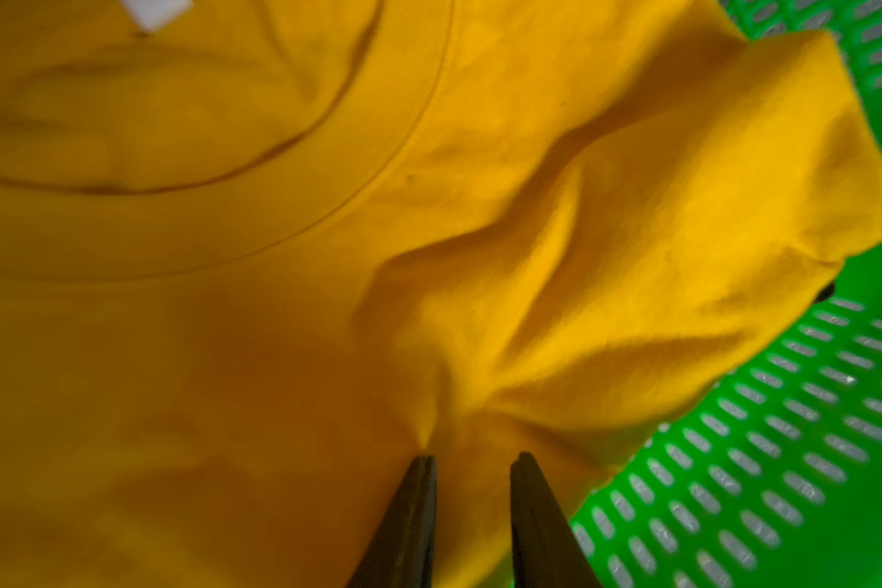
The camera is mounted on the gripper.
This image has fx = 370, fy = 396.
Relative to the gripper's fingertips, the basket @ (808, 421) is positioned 92 mm to the right, 5 mm up and 10 mm forward.
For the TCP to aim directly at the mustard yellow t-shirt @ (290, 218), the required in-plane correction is 52 mm to the left and 50 mm up.
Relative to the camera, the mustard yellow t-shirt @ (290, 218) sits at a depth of 106 mm.
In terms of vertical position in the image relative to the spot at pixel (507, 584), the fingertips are further up.
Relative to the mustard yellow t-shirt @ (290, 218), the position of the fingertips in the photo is lower.
